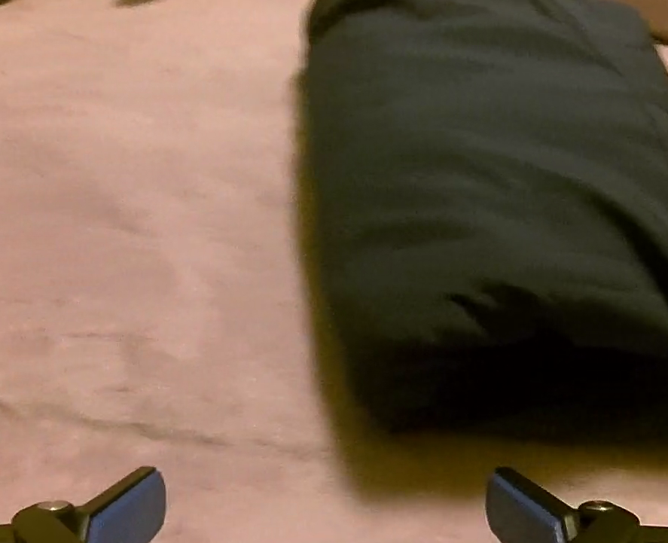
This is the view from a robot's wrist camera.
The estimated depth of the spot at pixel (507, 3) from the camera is 0.304 m.
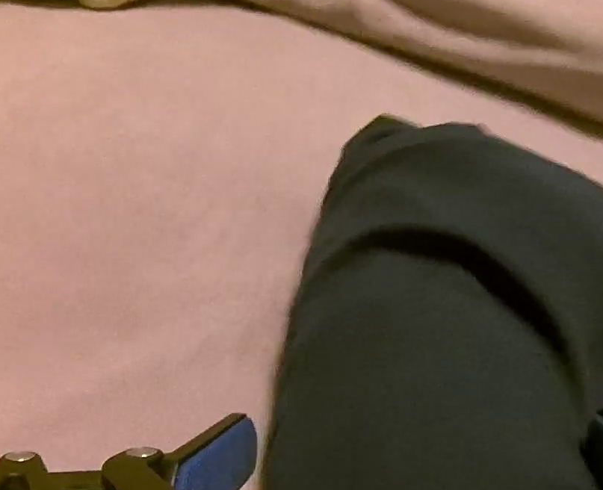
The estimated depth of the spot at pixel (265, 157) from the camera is 0.341 m.
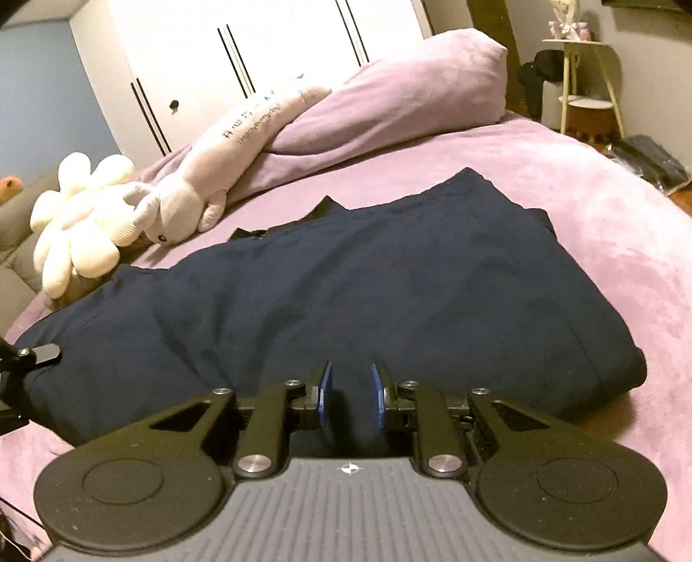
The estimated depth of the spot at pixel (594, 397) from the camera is 0.106 m.
